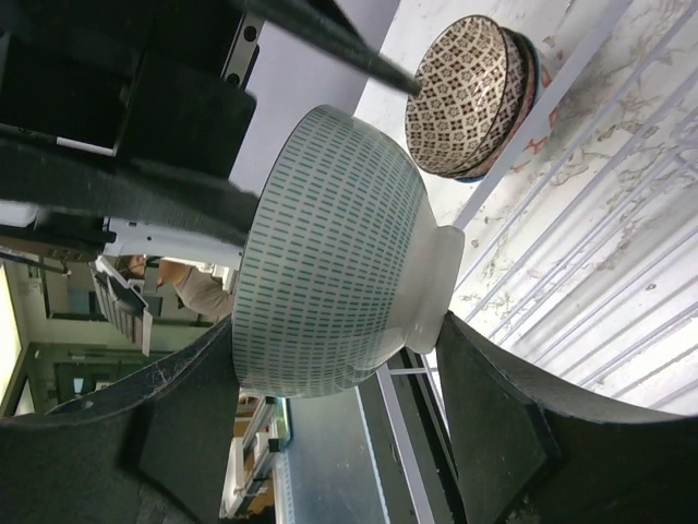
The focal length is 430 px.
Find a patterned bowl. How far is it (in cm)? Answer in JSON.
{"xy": [350, 266], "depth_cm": 12.0}
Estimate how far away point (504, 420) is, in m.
0.08
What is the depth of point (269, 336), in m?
0.12
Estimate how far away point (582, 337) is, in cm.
30.0
